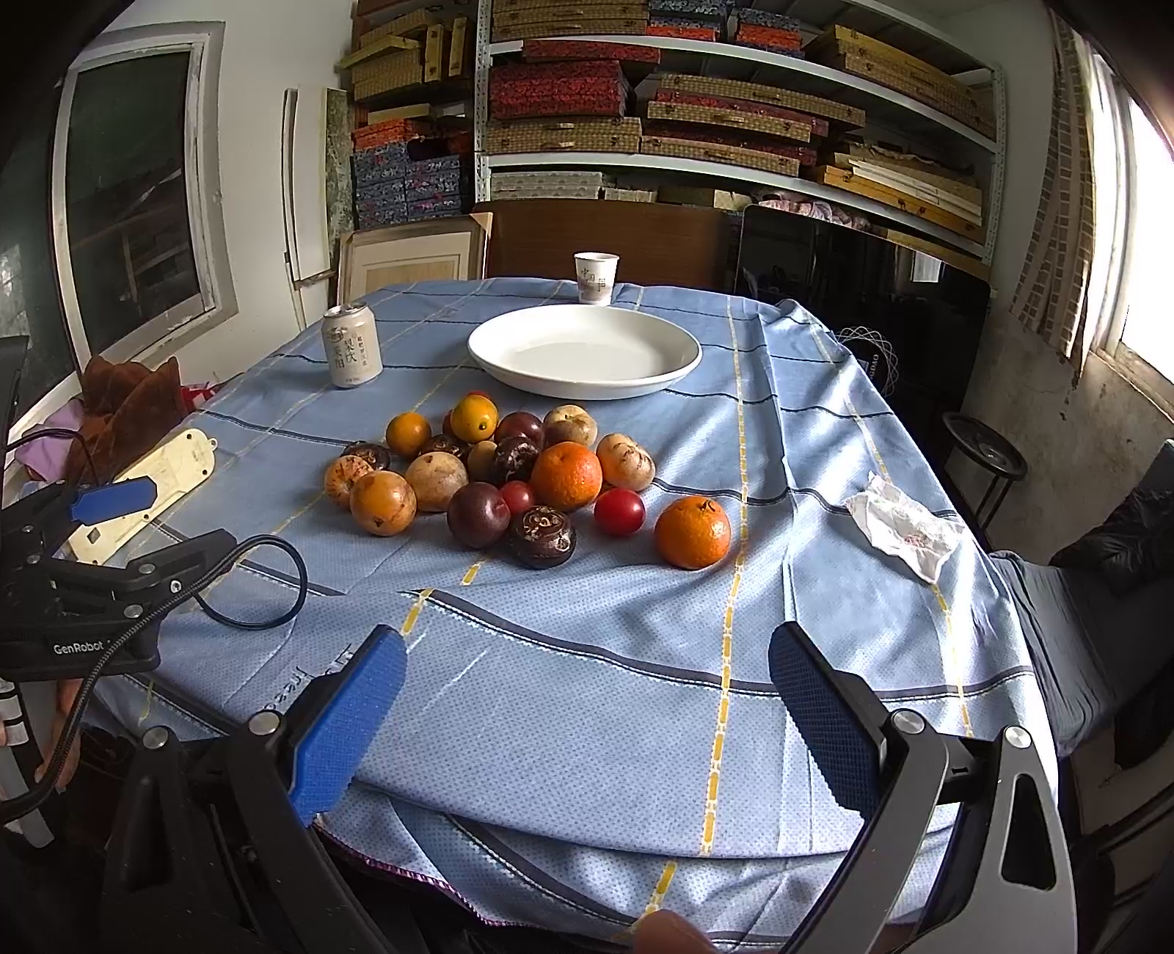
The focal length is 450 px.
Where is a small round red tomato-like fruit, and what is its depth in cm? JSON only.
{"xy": [617, 508], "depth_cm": 28.3}
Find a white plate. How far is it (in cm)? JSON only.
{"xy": [580, 352], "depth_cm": 51.6}
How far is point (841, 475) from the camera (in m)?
0.343
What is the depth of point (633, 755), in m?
0.169
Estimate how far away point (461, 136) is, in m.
1.309
